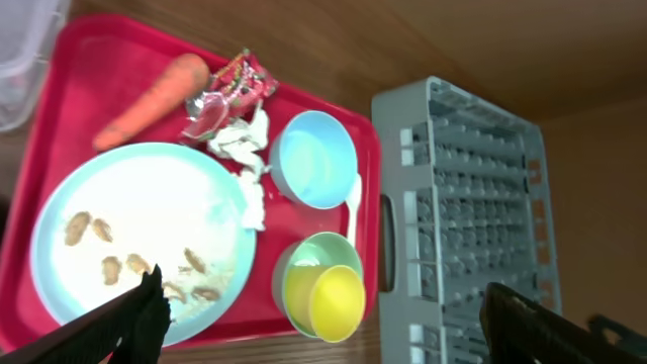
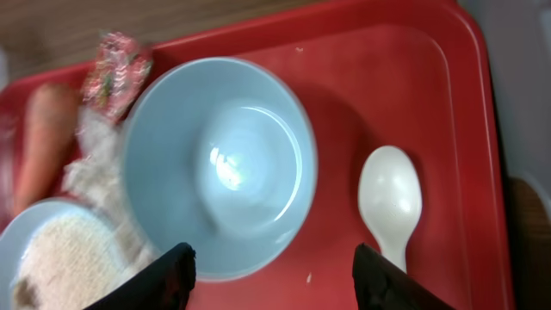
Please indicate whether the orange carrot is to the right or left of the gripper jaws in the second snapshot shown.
Left
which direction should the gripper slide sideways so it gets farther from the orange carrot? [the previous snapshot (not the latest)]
Right
